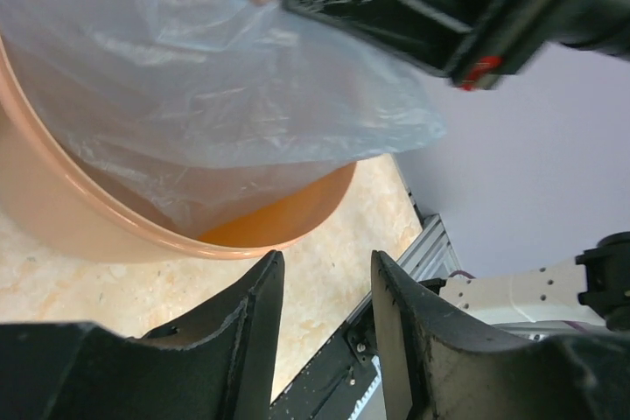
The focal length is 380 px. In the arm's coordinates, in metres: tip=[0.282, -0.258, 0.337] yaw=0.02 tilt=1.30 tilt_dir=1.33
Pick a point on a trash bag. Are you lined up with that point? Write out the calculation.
Trash bag: pixel (213, 98)
Spot straight below the gripper: (111, 307)
Error right in the image ≈ -0.030 m (as if seen from straight overhead; perspective puts the point's pixel right of the landing spot)
Error up in the image ≈ 0.089 m
Image right, in the arm's axes = (cos(yaw), sin(yaw)) = (cos(0.02), sin(0.02)) = (1.000, 0.020)
Image up, in the arm's axes = (-sin(yaw), cos(yaw)) = (-0.020, 1.000)
Move = error right × image right + error up × image up = -0.030 × (1.000, 0.020) + 0.089 × (-0.020, 1.000) = (-0.032, 0.088) m
Goal = tip + move = (0.282, -0.258) + (-0.032, 0.088) = (0.250, -0.170) m
Distance to move = √((-0.032)² + 0.088²) = 0.094 m
Lined up (within 0.02 m)? 0.094 ≥ 0.02, so no
